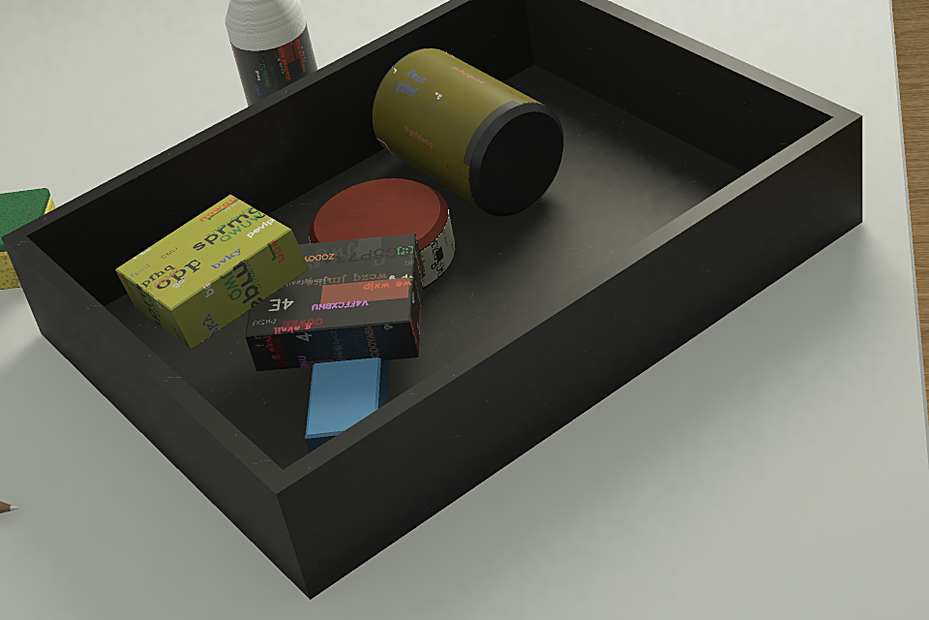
camera to the can @ (x=467, y=131) distance pls
Answer:
99.4 centimetres
Where along the depth axis is the box @ (x=343, y=306), counting from the camera?
Answer:
90.6 centimetres
What's the as-the-crow-flies distance from point (x=644, y=330) to point (x=192, y=329)?
Answer:
24.2 centimetres
Give me the range from the camera to point (x=183, y=203).
Answer:
103.0 centimetres
Depth to point (x=192, y=329), please.
Answer:
88.5 centimetres
What is the true 3D distance from the box @ (x=343, y=306) to the can @ (x=467, y=131)?
Answer:
15.3 centimetres
Compare the depth of point (x=844, y=472) and point (x=3, y=257); which is closer to the camera?
Answer:
point (x=844, y=472)
Let me know the depth of point (x=900, y=501).
Answer:
81.0 centimetres
